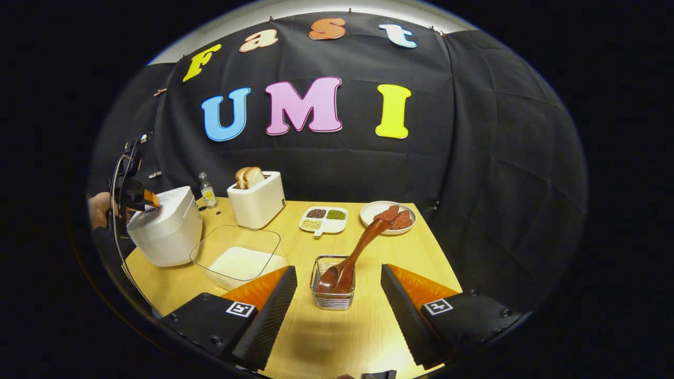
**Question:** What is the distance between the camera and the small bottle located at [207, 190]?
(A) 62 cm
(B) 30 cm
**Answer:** (A) 62 cm

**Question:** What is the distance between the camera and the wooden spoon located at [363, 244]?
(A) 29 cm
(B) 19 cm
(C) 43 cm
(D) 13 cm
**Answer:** (A) 29 cm

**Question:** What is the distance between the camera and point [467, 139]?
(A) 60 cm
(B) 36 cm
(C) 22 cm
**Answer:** (A) 60 cm

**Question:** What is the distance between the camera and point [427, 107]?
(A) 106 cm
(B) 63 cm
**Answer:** (B) 63 cm

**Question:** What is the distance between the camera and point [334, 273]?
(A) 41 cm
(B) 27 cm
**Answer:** (B) 27 cm

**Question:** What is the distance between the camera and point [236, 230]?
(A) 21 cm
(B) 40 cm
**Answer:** (B) 40 cm

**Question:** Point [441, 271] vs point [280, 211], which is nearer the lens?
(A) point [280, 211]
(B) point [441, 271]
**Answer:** (B) point [441, 271]

